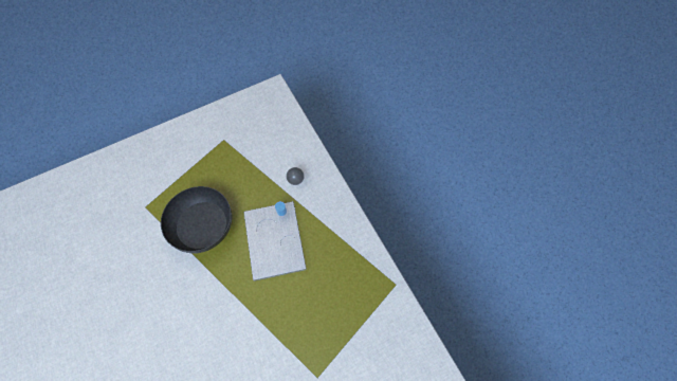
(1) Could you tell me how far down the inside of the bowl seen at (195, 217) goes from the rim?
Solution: roughly 0.042 meters
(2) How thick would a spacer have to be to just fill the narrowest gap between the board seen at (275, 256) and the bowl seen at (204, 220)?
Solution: roughly 0.031 meters
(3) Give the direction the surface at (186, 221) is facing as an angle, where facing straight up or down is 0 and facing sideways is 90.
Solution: roughly 0 degrees
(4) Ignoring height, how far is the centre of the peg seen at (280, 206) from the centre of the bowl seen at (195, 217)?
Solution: roughly 0.184 meters
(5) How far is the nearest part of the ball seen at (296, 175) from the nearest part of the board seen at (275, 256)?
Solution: roughly 0.040 meters
